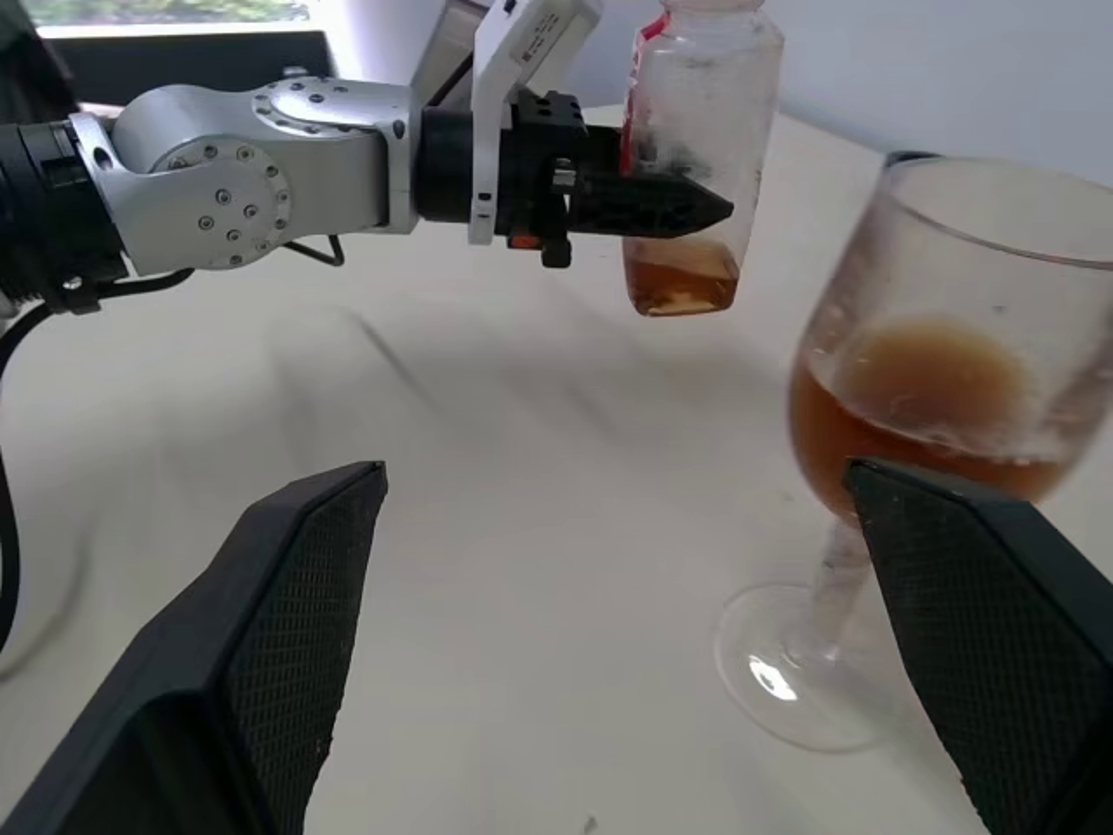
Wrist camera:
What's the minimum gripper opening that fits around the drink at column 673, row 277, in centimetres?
5.5 cm

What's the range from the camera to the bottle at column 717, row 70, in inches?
10.7 in

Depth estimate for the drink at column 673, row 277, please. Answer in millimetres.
338 mm

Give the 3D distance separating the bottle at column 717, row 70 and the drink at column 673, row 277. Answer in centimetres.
9.6 cm

